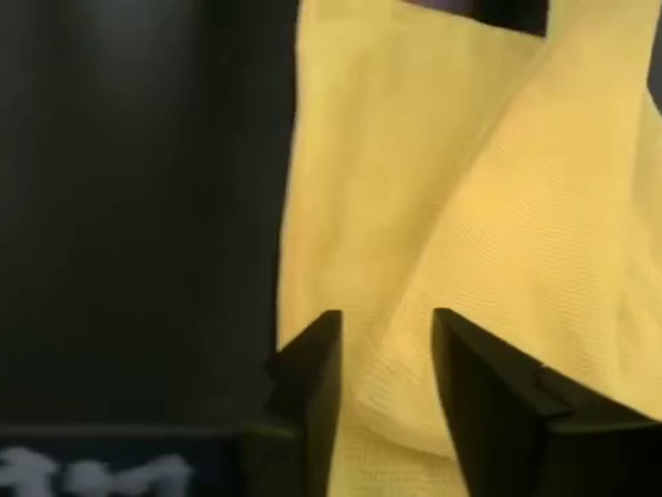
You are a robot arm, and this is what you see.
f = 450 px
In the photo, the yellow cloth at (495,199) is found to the right of the gripper.
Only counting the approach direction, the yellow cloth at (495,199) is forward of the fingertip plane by 7 cm.
